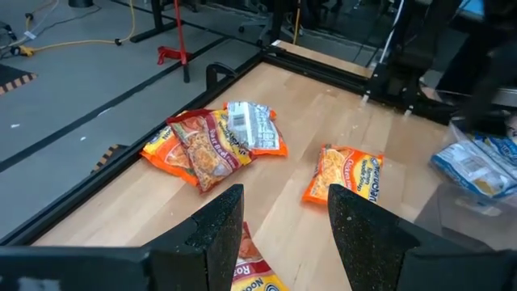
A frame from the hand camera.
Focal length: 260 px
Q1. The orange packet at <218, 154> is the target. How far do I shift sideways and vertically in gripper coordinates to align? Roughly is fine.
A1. left by 8 cm, down by 10 cm

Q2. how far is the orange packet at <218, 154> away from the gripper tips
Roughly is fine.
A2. 32 cm

